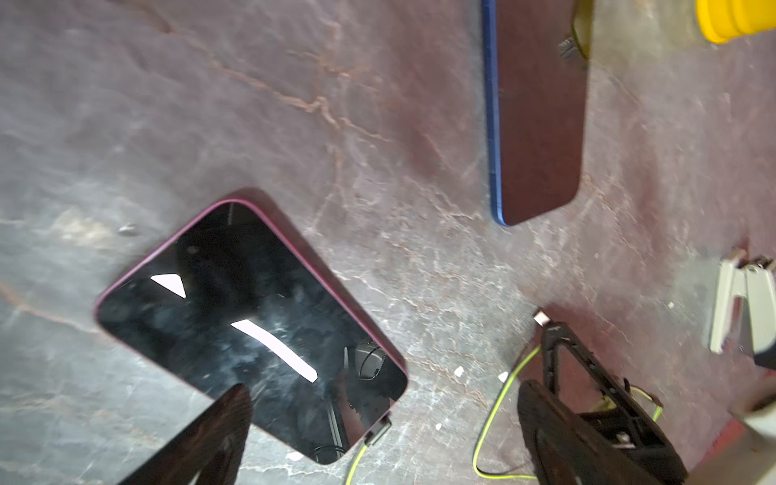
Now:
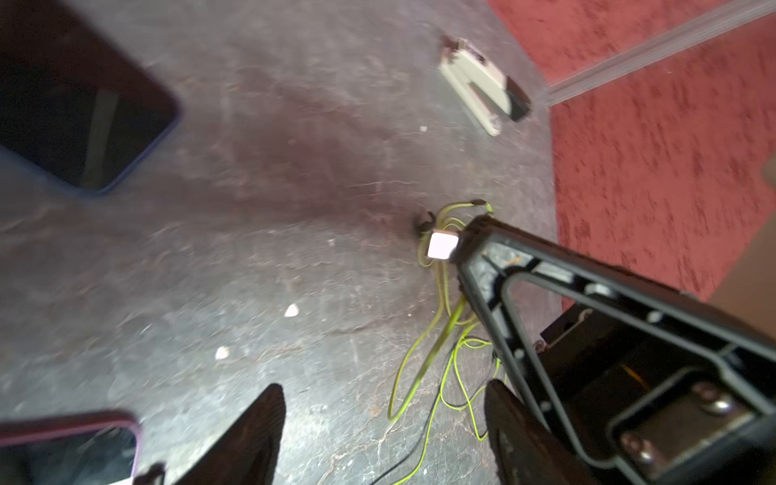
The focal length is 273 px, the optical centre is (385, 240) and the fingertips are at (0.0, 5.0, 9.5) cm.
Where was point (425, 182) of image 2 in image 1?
[637, 349]
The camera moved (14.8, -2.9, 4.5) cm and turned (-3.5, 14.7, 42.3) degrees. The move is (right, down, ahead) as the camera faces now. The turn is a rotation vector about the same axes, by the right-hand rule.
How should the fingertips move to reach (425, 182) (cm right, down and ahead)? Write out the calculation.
Match in image 1: (637, 349)
Lens distortion: small
Without the rotation = (637, 349) rotated by (3.5, -14.7, -42.3) degrees = (534, 175)
Parallax in x = 534 − 425 = 109 px
Pixels from centre = 534 − 385 = 149 px
Depth = (focal length × move right − pixels from centre × move ahead) ÷ parallax = (273 × 14.8 − 149 × 4.5) ÷ 109 = (4040.4 − 670.5) ÷ 109 = 3369.9 ÷ 109 = 30.9 cm
Right of the camera ≈ 4.6 cm
Down from the camera ≈ -6.2 cm
Offset = (right, down, depth) − fingertips = (4.6, -6.2, 30.9) − (0.0, 5.0, 9.5) = (4.6, -11.2, 21.4) cm
Would the fingertips close on that exact spot? no
